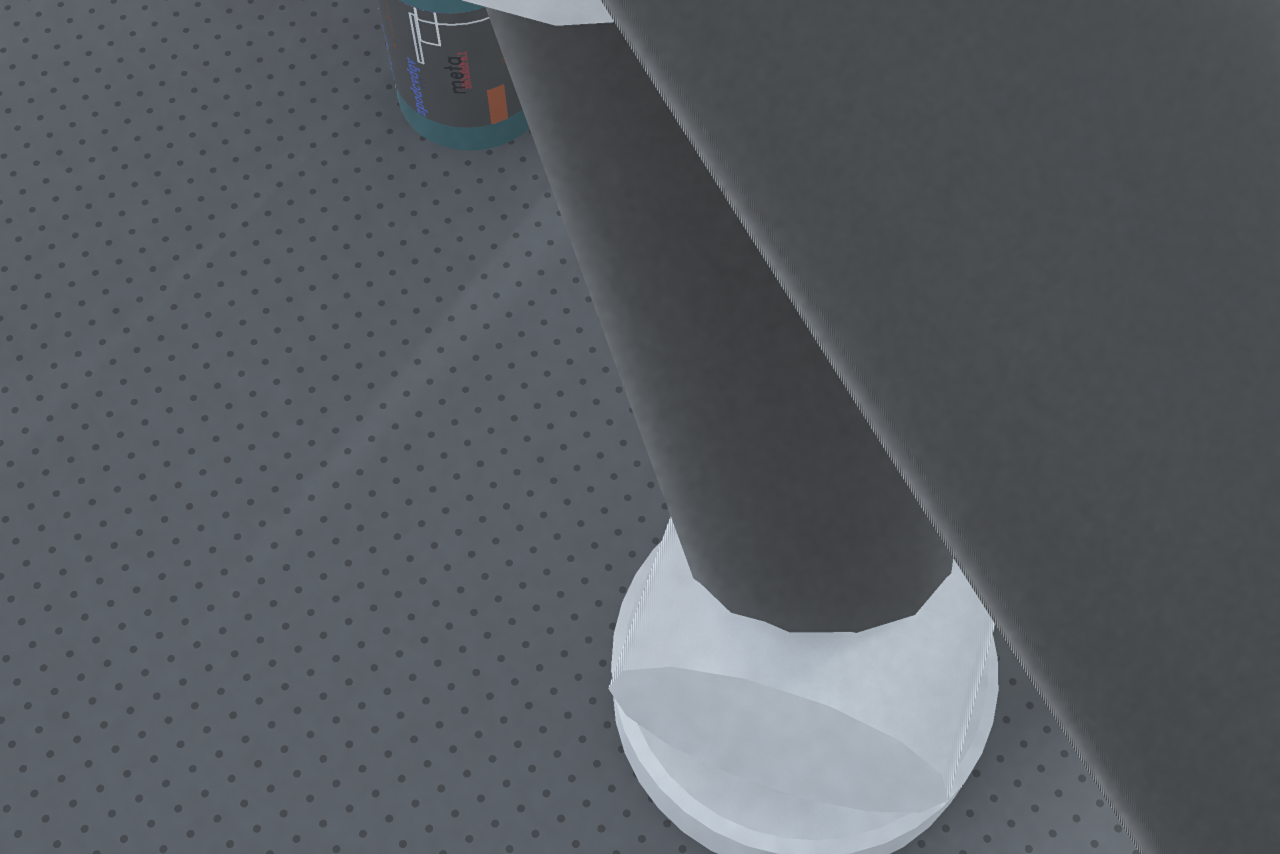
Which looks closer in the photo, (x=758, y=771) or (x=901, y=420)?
(x=901, y=420)

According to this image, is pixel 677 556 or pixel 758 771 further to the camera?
pixel 758 771

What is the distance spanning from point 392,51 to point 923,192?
0.50 meters

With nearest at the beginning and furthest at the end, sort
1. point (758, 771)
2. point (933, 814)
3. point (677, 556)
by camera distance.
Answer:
point (677, 556)
point (758, 771)
point (933, 814)

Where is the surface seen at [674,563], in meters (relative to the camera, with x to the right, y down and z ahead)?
(0.009, 0.035, 0.446)

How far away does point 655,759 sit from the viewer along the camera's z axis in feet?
1.72

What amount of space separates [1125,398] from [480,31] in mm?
482

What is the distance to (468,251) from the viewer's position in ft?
2.10

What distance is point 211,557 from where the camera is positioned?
58.8cm

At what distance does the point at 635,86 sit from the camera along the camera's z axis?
0.796ft

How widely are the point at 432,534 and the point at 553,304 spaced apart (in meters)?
0.10

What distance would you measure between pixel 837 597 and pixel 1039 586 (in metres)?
0.24

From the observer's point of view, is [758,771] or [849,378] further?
[758,771]

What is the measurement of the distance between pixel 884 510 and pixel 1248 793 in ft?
0.74

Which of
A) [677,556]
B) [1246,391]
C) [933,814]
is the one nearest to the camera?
[1246,391]

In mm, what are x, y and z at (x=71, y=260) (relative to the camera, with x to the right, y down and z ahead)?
(-209, -61, 638)

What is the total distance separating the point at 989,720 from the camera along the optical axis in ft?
1.74

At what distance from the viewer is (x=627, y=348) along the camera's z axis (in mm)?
326

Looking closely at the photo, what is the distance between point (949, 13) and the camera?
0.15m

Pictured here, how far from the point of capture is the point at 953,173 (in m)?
0.15

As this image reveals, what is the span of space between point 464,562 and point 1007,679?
0.605 feet

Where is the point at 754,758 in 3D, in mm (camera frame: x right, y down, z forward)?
(31, 90, 469)

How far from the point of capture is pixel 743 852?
525 millimetres
